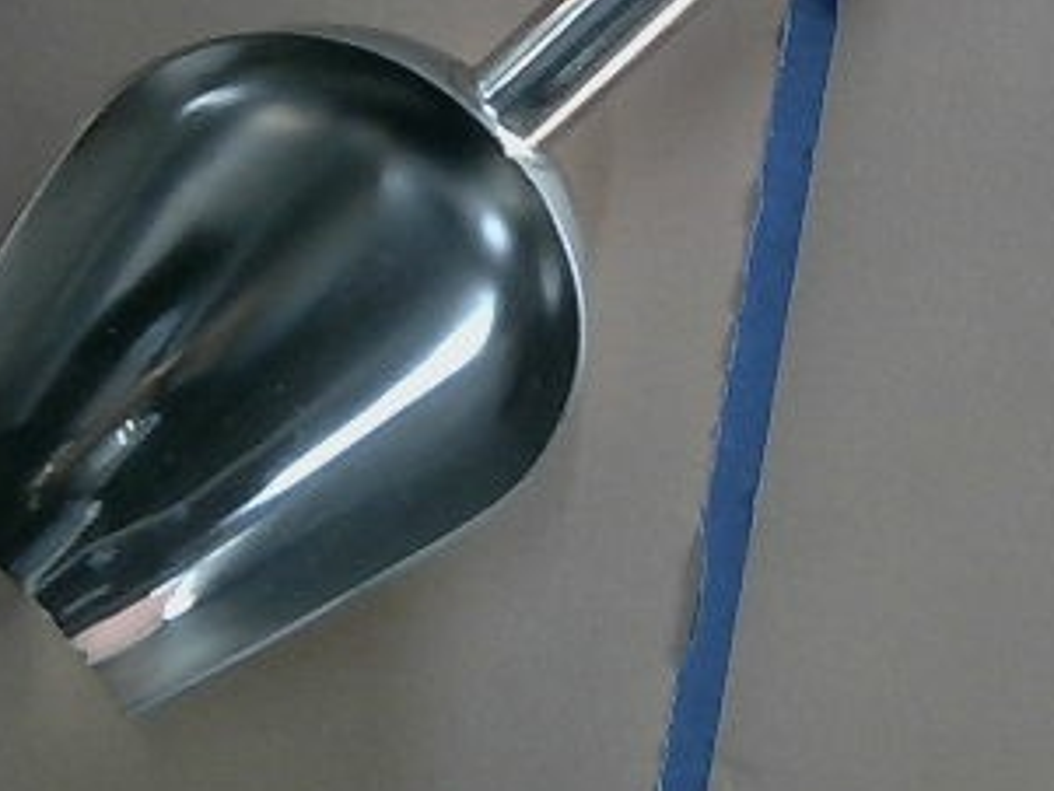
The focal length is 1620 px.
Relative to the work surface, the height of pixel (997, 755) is 0 mm.
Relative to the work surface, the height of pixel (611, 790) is 0 mm.
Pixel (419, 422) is 31 mm above the work surface.
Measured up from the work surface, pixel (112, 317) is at 27 mm.
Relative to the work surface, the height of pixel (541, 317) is 38 mm.
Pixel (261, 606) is 22 mm above the work surface.
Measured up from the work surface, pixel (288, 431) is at 28 mm.
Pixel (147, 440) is 24 mm above the work surface.
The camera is 310 mm above the work surface.
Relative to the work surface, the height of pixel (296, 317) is 31 mm.
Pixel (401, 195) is 36 mm above the work surface.
